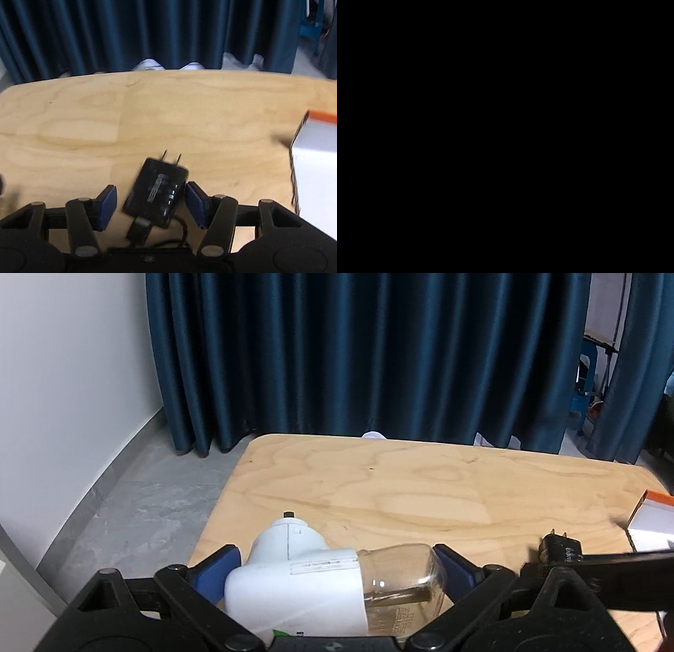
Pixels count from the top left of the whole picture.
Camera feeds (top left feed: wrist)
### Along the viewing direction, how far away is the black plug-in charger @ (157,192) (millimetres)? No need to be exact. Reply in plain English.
The camera is 146 mm from the black plug-in charger @ (157,192).

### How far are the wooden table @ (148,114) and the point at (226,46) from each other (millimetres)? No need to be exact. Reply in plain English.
Somewhere around 881 mm.

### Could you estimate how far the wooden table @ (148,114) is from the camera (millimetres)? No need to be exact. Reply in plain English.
Approximately 225 mm.

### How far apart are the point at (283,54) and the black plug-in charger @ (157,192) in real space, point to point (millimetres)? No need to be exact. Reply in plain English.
Close to 937 mm.

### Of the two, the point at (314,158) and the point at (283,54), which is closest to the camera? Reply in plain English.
The point at (314,158) is closer.

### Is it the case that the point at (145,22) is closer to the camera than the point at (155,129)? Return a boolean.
false

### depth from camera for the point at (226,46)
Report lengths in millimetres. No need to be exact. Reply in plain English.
Close to 945 mm.

